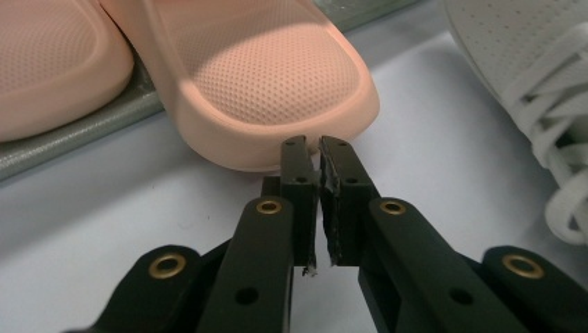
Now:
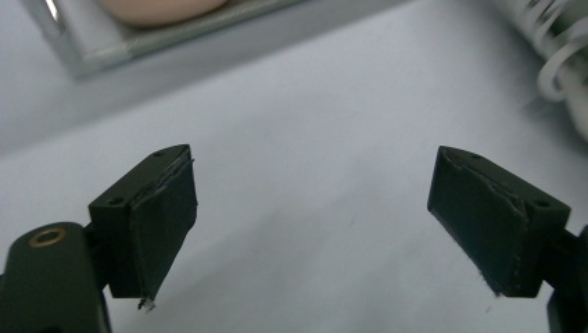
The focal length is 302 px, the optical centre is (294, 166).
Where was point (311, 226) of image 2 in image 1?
out of view
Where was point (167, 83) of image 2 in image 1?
[17, 234]
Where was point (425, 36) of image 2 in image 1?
[391, 124]
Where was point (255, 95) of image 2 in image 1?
[149, 244]
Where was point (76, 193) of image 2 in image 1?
out of view
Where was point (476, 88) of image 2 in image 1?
[460, 203]
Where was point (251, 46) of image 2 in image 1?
[154, 157]
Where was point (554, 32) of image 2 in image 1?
[561, 144]
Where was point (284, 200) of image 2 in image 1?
out of view
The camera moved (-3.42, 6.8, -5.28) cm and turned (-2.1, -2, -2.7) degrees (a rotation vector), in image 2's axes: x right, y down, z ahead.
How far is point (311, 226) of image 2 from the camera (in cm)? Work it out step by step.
Same point in image 1: out of view, so can't triangulate
Depth ≈ 14.2 cm
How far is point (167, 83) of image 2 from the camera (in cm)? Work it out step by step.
Same point in image 1: (17, 234)
Lens distortion: small
Without the rotation = (17, 234) rotated by (2.1, 2, 2.7) degrees = (35, 208)
Shift in x = 35 - 167 = -132 px
Pixels from centre = 35 - 294 = -259 px
Depth = (focal length * move right - pixels from centre * move ahead) / shift = (302 * (-3.42) - (-259) * (-5.28)) / (-132) = (-1032.84 - 1367.52) / (-132) = -2400.36 / (-132) = 18.2 cm
